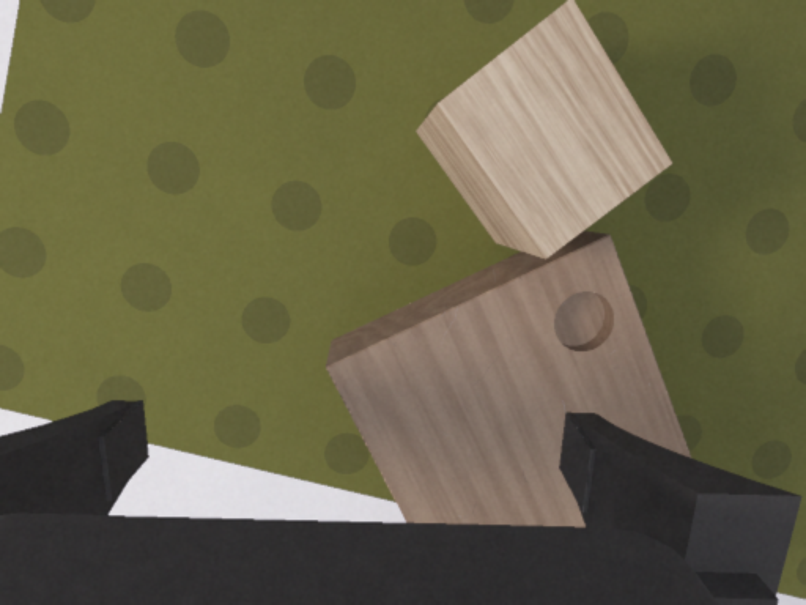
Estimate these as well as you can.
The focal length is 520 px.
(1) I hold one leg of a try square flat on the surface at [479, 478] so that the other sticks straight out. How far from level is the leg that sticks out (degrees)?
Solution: 90
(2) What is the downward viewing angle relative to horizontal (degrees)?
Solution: 78
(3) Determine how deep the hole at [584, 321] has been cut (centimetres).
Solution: 0.7
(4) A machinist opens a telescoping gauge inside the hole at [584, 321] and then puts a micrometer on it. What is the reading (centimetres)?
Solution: 1.9
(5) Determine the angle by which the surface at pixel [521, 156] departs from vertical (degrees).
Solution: 90
